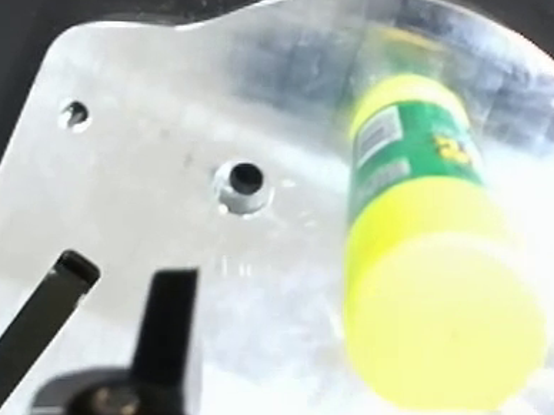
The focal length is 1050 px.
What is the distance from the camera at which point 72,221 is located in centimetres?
28.2

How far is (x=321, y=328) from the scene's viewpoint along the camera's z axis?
0.936 feet

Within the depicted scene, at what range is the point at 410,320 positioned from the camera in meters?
0.163

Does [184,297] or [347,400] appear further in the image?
[347,400]

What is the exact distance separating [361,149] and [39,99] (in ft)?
0.317

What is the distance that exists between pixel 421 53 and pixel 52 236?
0.110 metres

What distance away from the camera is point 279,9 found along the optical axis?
0.260 m

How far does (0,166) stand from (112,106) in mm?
36

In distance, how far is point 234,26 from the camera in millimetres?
263

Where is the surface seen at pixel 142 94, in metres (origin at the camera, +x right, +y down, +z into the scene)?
(-0.035, -0.029, 0.271)

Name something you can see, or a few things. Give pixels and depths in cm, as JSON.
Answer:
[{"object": "bottle", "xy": [433, 255], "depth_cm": 16.0}]

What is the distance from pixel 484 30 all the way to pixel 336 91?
4.0cm

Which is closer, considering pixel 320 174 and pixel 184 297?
pixel 184 297

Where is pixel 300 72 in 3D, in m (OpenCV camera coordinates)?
(0.006, -0.034, 0.265)

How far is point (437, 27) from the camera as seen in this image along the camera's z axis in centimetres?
25.8

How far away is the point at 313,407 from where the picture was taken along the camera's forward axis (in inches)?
11.52

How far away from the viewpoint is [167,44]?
26.7cm
